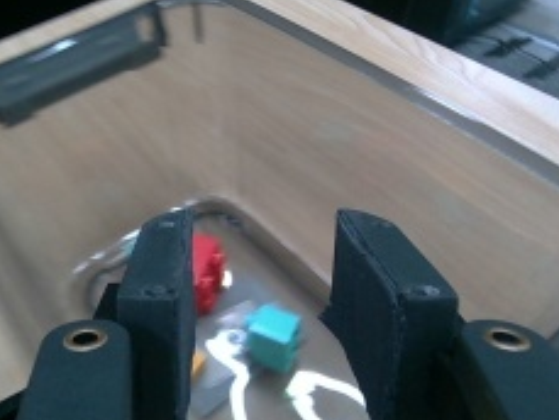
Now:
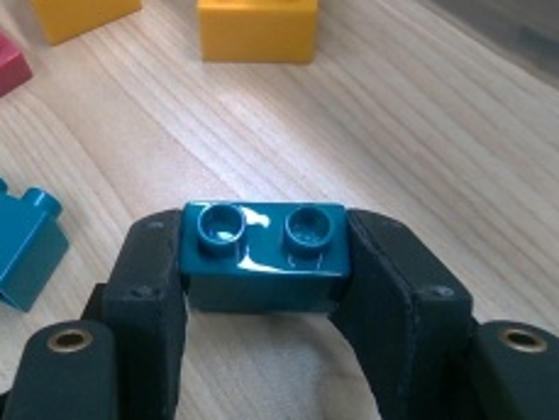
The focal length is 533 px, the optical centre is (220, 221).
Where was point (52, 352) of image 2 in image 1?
on the gripper
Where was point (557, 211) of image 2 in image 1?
out of view
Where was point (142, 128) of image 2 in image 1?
out of view
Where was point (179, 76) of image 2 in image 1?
out of view
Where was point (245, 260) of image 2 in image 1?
out of view
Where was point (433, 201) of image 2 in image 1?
out of view
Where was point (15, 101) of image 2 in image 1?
out of view
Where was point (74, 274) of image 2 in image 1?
out of view
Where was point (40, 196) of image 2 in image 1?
out of view
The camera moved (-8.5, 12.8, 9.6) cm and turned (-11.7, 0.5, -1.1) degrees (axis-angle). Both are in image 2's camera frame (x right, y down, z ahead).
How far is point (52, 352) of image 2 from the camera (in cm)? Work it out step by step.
In image 1: it moves with the camera, so can't triangulate
Estimated depth ≈ 6.5 cm
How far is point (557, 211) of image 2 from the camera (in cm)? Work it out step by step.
In image 1: out of view, so can't triangulate
Estimated depth ≈ 12.4 cm
